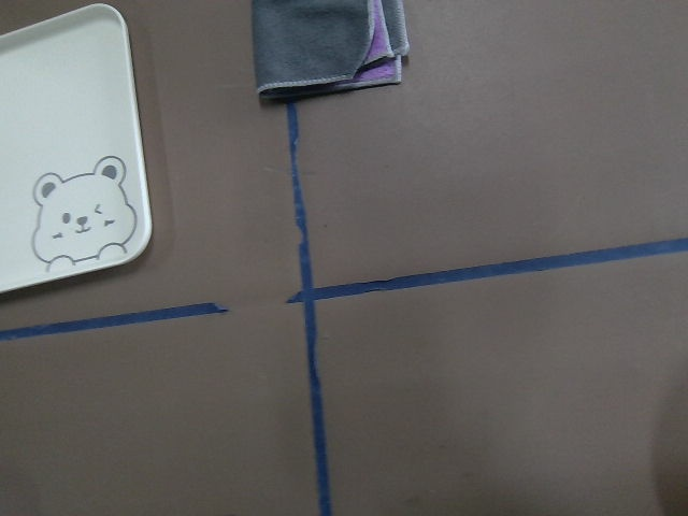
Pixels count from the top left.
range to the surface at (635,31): 402 millimeters
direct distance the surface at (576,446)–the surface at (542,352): 73 millimeters
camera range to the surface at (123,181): 472 millimeters
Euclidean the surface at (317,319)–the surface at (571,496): 235 millimeters
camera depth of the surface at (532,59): 415 millimeters
